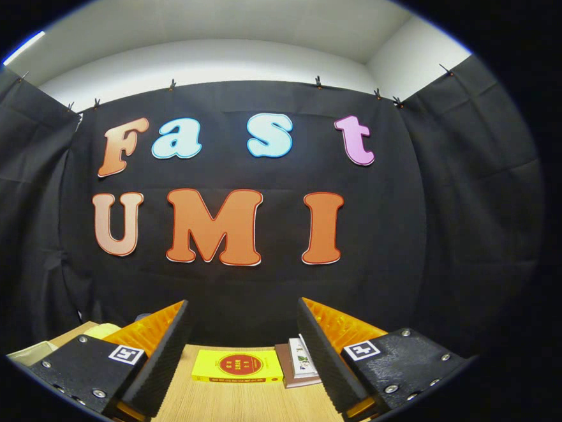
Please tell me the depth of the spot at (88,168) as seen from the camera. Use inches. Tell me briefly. From the viewpoint of this photo, the spot at (88,168) is 27.8in away.
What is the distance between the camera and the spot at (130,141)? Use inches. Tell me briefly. The distance from the camera to the spot at (130,141) is 29.1in.
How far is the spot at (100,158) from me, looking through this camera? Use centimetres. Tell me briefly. The distance between the lens and the spot at (100,158) is 71.2cm.
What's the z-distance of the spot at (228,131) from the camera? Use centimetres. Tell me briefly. The camera is separated from the spot at (228,131) by 78.7cm.
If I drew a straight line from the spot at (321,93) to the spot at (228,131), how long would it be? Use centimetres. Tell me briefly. The segment joining the spot at (321,93) and the spot at (228,131) has a length of 55.2cm.
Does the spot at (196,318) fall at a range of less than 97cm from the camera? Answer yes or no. Yes
